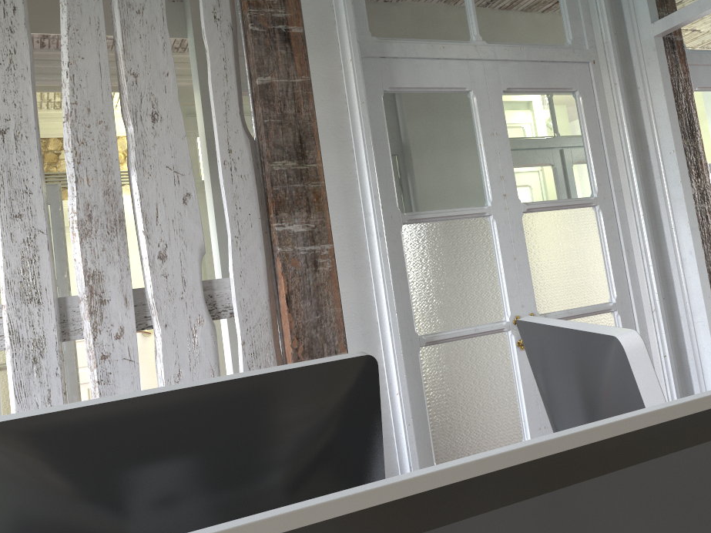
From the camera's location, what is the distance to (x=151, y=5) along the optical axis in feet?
6.54

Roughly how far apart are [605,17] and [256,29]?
1.46m

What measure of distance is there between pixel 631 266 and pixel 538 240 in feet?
1.43

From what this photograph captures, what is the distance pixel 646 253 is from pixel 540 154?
0.57 meters

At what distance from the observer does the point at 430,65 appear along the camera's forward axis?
2.39 m

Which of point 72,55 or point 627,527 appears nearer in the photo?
point 627,527

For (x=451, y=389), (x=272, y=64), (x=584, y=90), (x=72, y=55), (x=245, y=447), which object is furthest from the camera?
(x=584, y=90)

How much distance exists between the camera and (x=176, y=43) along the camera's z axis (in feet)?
13.7

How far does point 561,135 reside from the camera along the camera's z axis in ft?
8.62

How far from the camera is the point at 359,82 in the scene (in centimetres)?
218

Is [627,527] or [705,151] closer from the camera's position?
[627,527]

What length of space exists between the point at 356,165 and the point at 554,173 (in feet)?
2.84

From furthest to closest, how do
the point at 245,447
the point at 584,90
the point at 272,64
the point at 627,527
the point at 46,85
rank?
the point at 46,85
the point at 584,90
the point at 272,64
the point at 245,447
the point at 627,527

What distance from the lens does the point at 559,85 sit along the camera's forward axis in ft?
8.62

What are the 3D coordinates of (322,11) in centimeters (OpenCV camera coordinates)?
(-11, -83, 218)

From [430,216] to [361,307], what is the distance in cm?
43

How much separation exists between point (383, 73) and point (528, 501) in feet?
7.02

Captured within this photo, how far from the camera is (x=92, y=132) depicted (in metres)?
1.89

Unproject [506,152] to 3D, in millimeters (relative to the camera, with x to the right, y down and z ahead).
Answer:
(555, -420, 2488)

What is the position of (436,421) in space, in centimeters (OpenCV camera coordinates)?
(27, 51, 228)

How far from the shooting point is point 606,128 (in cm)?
269

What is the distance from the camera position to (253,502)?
32.9 inches

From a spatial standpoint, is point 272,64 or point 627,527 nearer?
point 627,527
